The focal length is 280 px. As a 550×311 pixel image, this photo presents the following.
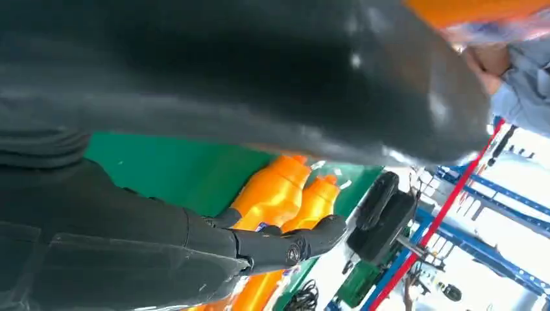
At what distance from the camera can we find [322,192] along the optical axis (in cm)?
47.0

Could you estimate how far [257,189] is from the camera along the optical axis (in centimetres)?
35.0

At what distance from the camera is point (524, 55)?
2.125ft

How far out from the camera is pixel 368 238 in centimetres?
90.4

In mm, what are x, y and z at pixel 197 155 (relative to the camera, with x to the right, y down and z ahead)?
(-85, -3, 307)

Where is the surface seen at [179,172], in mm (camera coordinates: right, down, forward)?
(-103, 16, 302)

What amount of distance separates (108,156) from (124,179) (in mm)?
30

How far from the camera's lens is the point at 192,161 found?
0.306 meters

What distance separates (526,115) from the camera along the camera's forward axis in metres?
0.753

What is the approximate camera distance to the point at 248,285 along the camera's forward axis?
1.497ft

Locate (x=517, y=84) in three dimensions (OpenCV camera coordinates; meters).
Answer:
(0.629, -0.190, 0.722)

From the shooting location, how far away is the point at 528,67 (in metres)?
0.664

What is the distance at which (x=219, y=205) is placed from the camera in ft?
1.240
